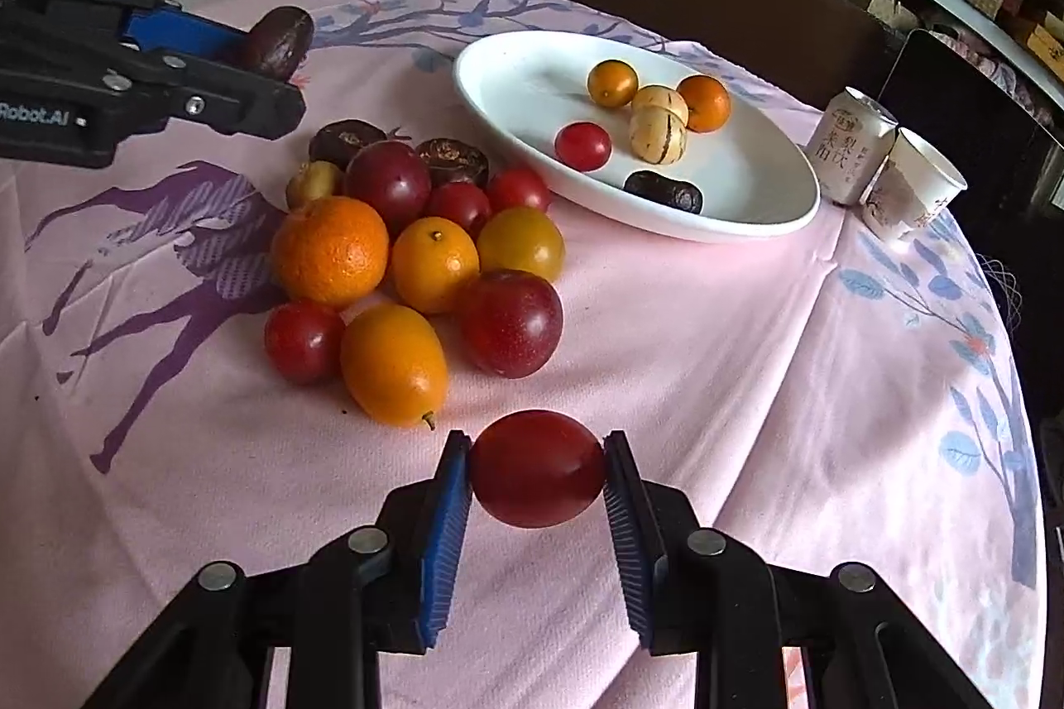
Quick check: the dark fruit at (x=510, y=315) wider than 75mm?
No
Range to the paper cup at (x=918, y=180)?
That's 301mm.
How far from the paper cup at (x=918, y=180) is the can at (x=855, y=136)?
Roughly 63mm.
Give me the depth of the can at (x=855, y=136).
Somewhere near 328mm.
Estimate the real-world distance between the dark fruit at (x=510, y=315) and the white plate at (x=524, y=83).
Best guess: 246mm.
